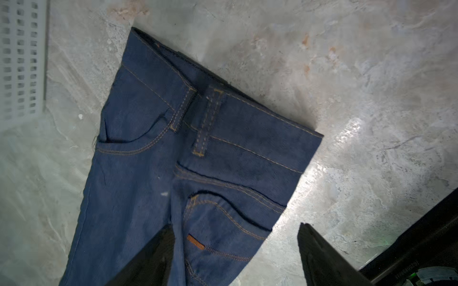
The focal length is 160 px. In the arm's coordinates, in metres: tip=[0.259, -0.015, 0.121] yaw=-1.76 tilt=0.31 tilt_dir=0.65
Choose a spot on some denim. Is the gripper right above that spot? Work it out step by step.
Denim: pixel (234, 150)
Going straight down, the gripper lands at: (253, 165)
Offset right in the picture ≈ -0.022 m
Offset up in the picture ≈ 0.016 m
Picture right, in the arm's axes = (cos(yaw), sin(yaw)) = (cos(-1.76), sin(-1.76)) = (-0.188, -0.982)
Picture up, in the arm's axes = (-sin(yaw), cos(yaw)) = (0.982, -0.188)
Move = offset right * picture right + offset up * picture up = -0.022 * (-0.188, -0.982) + 0.016 * (0.982, -0.188) = (0.020, 0.019) m
Target = tip + move = (0.259, -0.015) + (0.020, 0.019) = (0.279, 0.004) m
Length of the move = sqrt(0.020^2 + 0.019^2) = 0.028 m
Lined up (within 0.02 m)? 0.028 >= 0.02, so no
